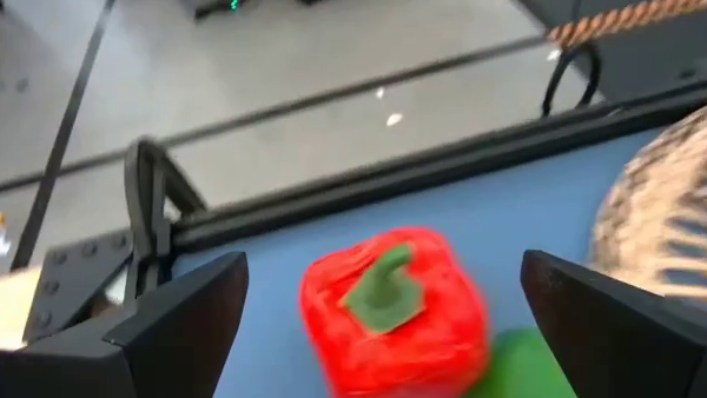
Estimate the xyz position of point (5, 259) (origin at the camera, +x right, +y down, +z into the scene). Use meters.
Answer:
(-1.170, 0.204, 1.246)

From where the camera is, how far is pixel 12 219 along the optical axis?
134.9 cm

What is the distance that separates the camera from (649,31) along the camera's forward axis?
1409 mm

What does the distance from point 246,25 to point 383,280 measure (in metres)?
2.112

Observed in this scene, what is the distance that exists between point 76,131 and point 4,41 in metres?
1.096

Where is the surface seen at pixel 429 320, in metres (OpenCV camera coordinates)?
(0.026, 0.042, 0.130)

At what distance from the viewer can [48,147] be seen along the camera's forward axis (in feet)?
5.064

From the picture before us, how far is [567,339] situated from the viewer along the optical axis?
0.087 metres

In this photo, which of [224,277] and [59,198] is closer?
[224,277]

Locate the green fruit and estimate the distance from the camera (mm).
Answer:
(532, 371), 145 mm

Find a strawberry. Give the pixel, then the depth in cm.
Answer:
[394, 316], 13.0 cm

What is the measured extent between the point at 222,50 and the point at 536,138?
1.909m

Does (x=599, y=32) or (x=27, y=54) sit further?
(x=27, y=54)

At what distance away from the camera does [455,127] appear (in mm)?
1364

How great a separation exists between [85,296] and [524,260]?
0.209 m

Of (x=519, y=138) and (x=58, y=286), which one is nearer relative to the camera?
(x=58, y=286)

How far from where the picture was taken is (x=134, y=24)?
6.902 feet

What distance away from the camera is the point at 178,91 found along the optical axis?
169.8cm

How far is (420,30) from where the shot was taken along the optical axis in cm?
173.5
